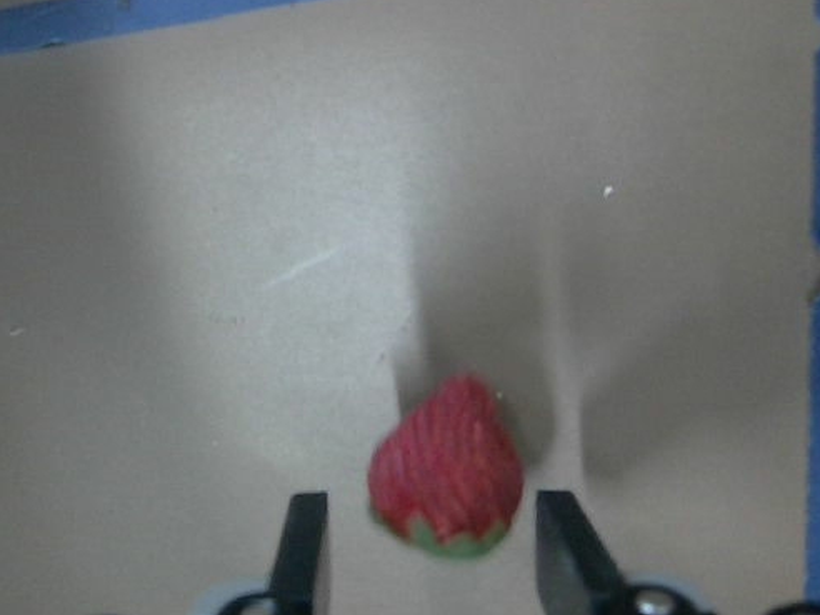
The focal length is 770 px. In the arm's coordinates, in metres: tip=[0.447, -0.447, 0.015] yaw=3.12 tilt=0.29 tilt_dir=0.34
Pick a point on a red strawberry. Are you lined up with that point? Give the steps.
Red strawberry: at (445, 472)
Where the gripper would land: (446, 497)
Gap right in the picture ≈ 0.005 m
Gap up in the picture ≈ 0.019 m
Picture right, in the arm's axes = (cos(yaw), sin(yaw)) = (cos(3.12), sin(3.12)) = (-1.000, 0.022)
Picture up, in the arm's axes = (-sin(yaw), cos(yaw)) = (-0.022, -1.000)
Move = gap right × picture right + gap up × picture up = 0.005 × (-1.000, 0.022) + 0.019 × (-0.022, -1.000) = (-0.005, -0.019) m
Goal = tip + move = (0.447, -0.447) + (-0.005, -0.019) = (0.442, -0.466) m
Length of the move = √((-0.005)² + (-0.019)²) = 0.01965 m
Lined up (within 0.02 m)? 0.01965 < 0.02, so yes
